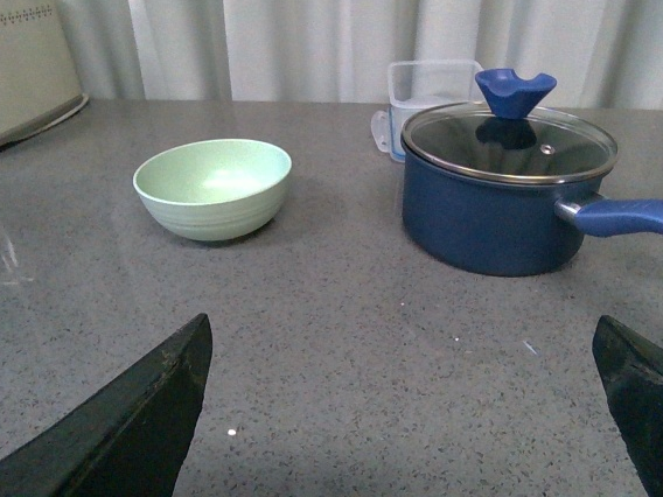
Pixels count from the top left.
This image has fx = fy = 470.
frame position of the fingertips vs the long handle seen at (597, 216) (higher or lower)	lower
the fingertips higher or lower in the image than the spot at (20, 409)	higher
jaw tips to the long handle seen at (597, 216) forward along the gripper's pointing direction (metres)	0.184
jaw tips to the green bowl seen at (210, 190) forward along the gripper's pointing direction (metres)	0.341
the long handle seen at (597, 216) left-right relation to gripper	right
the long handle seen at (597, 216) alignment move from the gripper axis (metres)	right 0.147; down 0.076
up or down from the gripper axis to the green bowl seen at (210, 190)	down
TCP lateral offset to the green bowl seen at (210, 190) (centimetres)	left 15.4
